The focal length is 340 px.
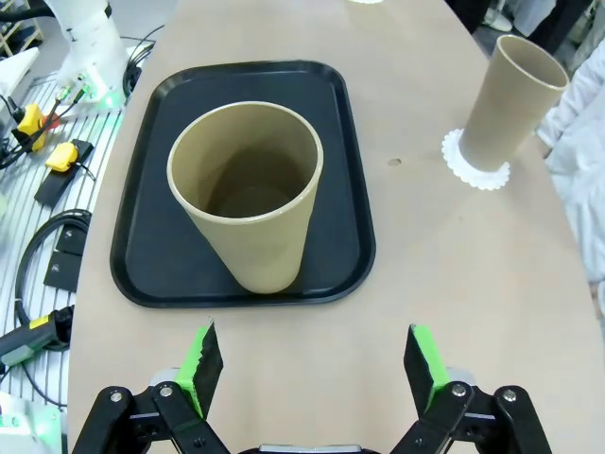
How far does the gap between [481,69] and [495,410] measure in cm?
57.7

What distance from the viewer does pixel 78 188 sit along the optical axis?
0.532m

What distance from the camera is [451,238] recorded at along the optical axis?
339mm

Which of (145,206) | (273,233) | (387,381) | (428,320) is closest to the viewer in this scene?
(273,233)

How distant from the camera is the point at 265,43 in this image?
0.486 meters

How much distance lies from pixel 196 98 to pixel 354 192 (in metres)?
0.253

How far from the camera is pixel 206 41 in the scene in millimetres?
491

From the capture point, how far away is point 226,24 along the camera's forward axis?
516mm

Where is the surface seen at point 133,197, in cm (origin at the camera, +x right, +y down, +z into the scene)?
(-19.1, -4.5, 35.0)

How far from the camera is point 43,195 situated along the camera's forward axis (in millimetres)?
508

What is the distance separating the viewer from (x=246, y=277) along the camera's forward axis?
26.1cm

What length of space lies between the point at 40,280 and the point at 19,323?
0.283 ft

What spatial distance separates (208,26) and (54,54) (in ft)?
8.615

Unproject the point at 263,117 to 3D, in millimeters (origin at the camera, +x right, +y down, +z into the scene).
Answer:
(-26, -76, 207)

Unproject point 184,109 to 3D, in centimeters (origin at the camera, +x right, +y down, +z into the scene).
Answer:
(-15.9, -17.0, 41.4)

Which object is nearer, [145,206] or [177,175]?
[177,175]

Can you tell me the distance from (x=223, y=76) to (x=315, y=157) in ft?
1.108

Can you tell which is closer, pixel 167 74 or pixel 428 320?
pixel 428 320

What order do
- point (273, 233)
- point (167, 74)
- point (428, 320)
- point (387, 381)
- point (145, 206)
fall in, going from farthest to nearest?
point (167, 74)
point (145, 206)
point (428, 320)
point (387, 381)
point (273, 233)

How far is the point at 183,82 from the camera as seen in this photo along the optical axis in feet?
1.435

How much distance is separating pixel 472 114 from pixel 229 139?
0.283 meters

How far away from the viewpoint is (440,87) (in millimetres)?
448

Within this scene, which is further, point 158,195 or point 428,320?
point 158,195
